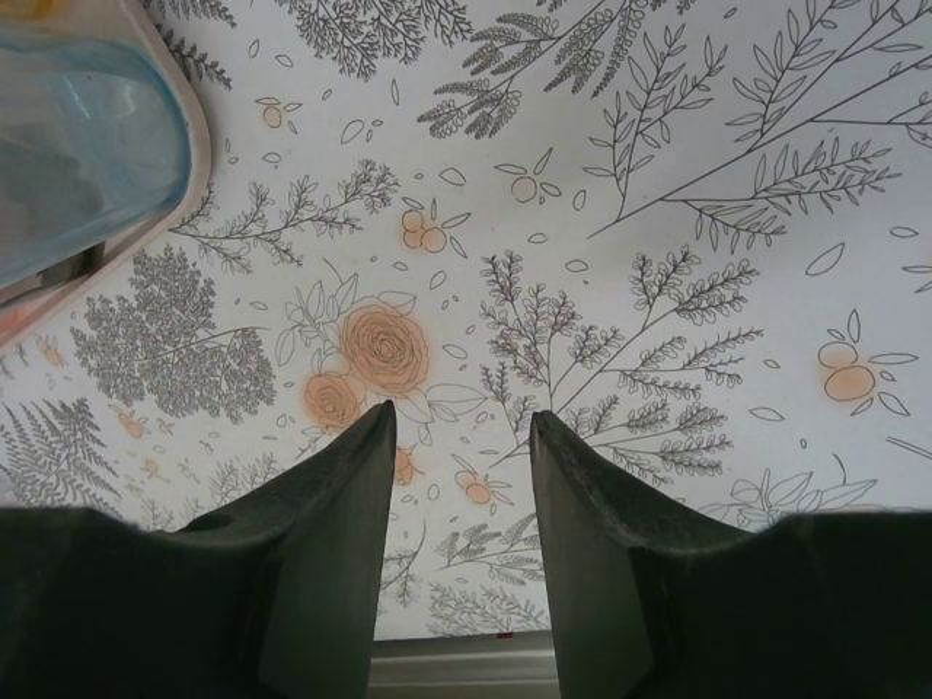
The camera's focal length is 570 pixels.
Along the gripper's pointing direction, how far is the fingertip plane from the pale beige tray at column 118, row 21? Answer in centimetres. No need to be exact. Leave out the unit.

13

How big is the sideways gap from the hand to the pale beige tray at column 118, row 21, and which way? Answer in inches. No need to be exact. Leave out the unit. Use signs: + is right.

-5

